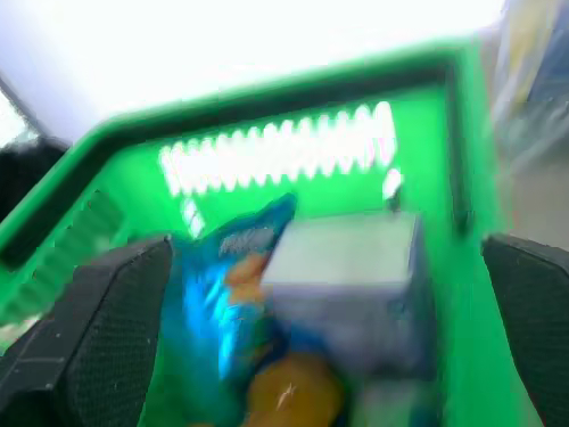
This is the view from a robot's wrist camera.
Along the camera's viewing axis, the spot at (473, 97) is 8 in out.
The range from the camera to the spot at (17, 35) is 33 in.
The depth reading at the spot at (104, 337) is 3 in.
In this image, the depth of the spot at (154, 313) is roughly 3 in.
